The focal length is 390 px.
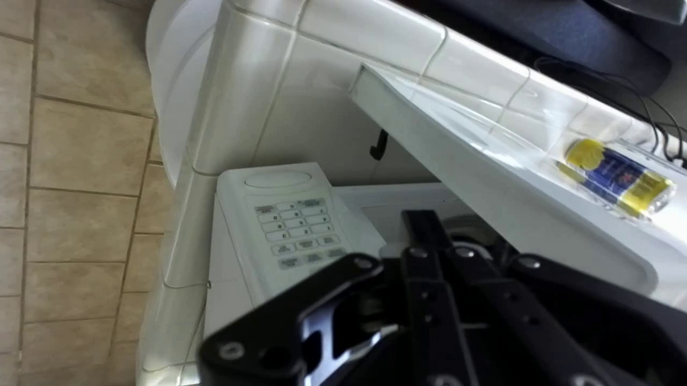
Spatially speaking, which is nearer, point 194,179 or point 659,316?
point 659,316

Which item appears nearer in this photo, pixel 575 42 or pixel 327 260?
pixel 327 260

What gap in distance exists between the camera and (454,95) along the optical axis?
47.1cm

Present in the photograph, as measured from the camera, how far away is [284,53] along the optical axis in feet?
1.16

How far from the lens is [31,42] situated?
3.345 feet

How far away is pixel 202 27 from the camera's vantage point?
75.2 cm

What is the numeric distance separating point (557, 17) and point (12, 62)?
1.34m

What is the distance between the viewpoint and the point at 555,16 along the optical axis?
33.69 inches

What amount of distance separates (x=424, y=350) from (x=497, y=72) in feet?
1.54

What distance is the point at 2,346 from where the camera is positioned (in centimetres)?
150.8

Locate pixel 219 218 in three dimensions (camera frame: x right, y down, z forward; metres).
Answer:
(-0.121, 0.023, 0.374)

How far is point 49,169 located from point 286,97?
1197 millimetres

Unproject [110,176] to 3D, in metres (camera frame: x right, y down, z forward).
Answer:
(-0.783, -0.061, 1.307)

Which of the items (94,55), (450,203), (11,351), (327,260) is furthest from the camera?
(11,351)

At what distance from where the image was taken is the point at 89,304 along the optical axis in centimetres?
156.9

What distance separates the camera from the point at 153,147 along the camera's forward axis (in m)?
1.31

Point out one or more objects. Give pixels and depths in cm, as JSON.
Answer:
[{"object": "little black hook", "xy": [379, 146], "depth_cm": 43.8}, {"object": "white microwave", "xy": [349, 225], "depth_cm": 33.5}]

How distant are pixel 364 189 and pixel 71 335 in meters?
1.73
